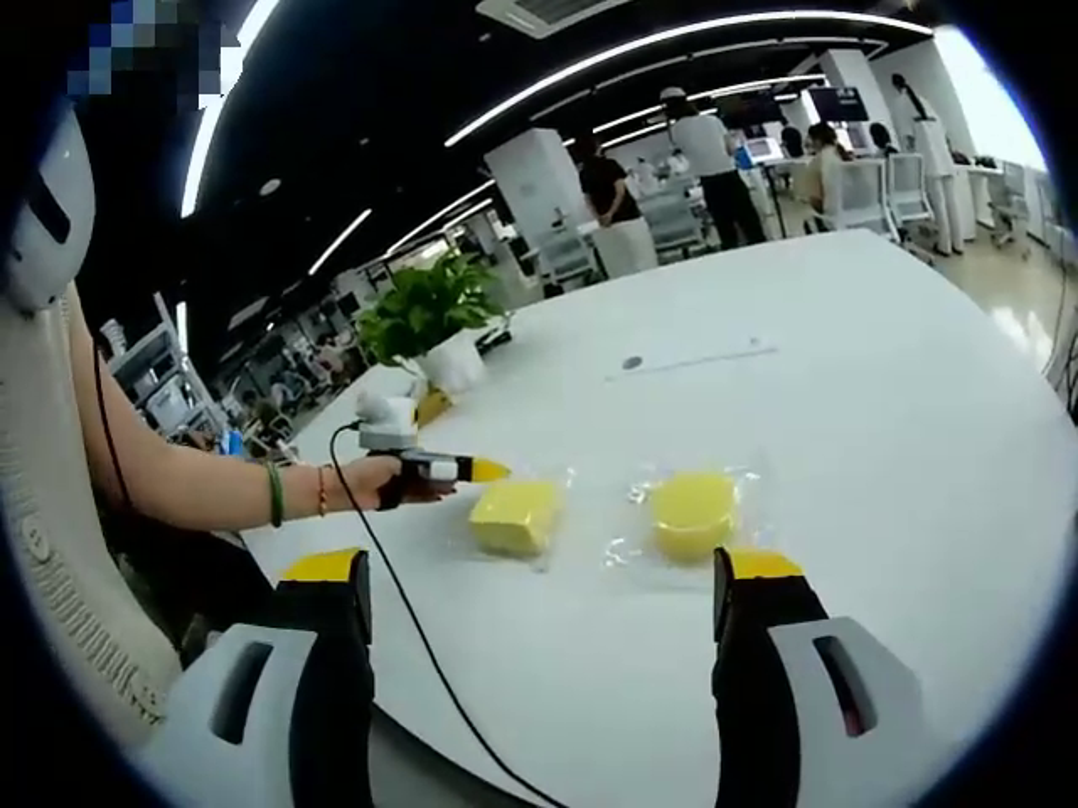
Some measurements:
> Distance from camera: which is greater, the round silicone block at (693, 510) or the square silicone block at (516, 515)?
The square silicone block.
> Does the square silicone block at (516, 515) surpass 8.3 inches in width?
Nope.
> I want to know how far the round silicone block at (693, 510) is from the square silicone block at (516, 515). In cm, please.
Roughly 17.5 centimetres.
